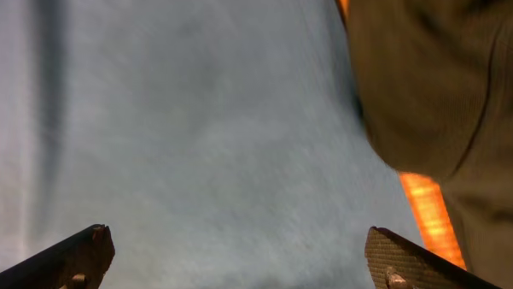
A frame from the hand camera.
Measured left/right from the fingertips, the dark cloth at (432, 32) sits 8 cm to the right.
On the wrist cam picture, the dark cloth at (432, 32) is away from where the fingers aim, vertically, by 6 cm up.
The approach depth from the fingertips to the dark cloth at (432, 32) is about 5 cm.
